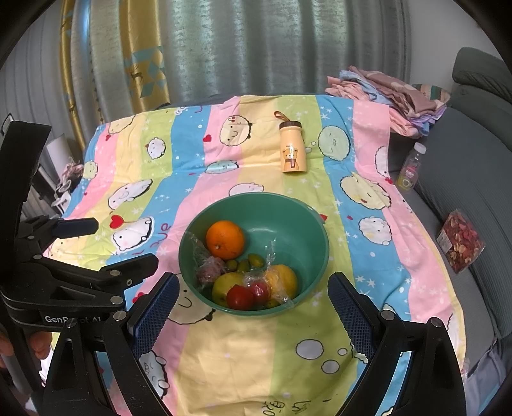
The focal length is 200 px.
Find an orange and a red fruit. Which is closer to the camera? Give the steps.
Orange: pixel (225, 239), depth ≈ 30.3 cm
Red fruit: pixel (240, 298), depth ≈ 21.3 cm
Compare the depths: 21.3 < 30.3
Closer to the camera: red fruit
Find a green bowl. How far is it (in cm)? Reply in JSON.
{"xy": [298, 211], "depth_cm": 31.6}
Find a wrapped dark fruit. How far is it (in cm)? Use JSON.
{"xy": [210, 272], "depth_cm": 26.9}
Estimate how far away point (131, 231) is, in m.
0.391
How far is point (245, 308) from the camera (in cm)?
21.0
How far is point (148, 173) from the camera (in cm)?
60.7
